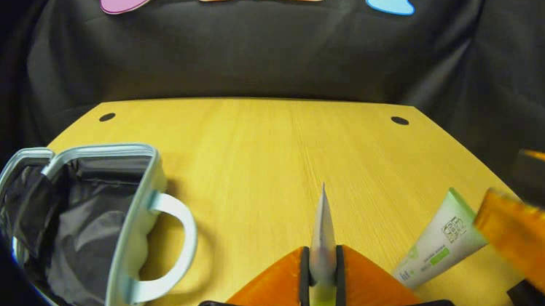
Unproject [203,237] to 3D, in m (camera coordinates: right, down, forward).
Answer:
(-0.088, 0.114, 0.260)

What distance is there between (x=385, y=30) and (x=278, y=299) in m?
0.684

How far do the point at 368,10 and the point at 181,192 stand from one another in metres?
0.630

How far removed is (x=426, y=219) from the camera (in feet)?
0.888

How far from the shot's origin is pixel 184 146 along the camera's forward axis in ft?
1.412

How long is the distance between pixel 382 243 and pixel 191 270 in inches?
8.99

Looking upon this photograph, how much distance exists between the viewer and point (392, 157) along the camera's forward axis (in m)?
0.411

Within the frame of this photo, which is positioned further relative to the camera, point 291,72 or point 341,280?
point 291,72

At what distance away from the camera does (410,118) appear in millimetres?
586

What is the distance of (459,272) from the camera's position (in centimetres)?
18.5

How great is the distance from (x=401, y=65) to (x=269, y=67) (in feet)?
1.288

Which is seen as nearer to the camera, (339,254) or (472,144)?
(339,254)

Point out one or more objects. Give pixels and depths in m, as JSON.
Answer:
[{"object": "wooden table", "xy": [269, 153], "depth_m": 0.413}, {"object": "small white tube", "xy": [322, 233], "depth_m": 0.116}]

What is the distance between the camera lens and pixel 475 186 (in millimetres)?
325

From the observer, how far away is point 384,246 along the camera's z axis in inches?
9.44

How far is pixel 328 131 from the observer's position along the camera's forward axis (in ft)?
1.613

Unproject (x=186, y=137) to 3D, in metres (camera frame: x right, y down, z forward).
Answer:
(-0.179, -0.036, 0.460)

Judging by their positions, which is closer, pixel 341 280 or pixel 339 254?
pixel 341 280
